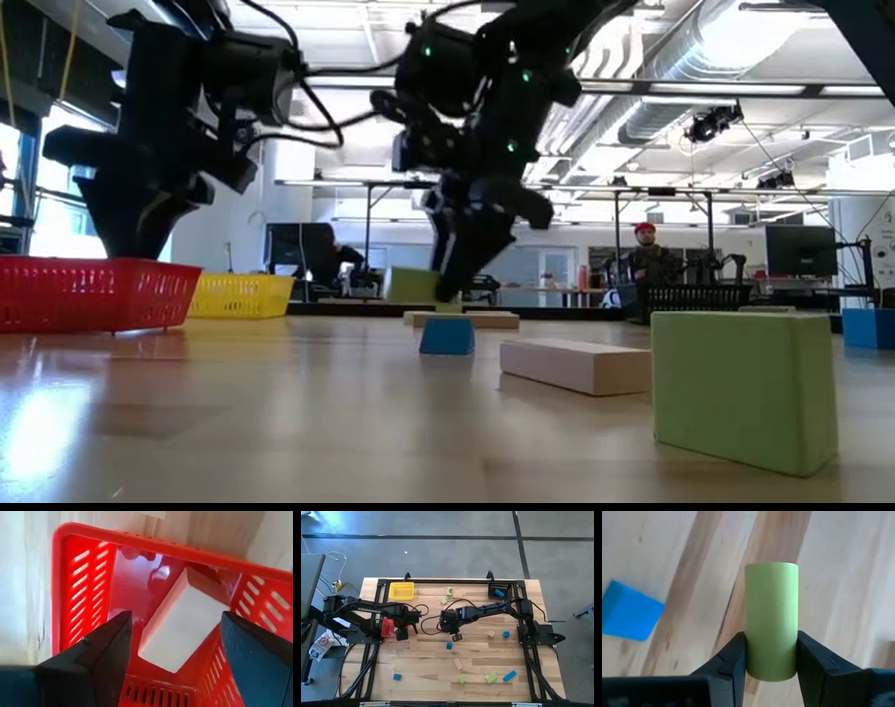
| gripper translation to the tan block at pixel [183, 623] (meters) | right by 0.004; down by 0.013; forward by 0.022 |
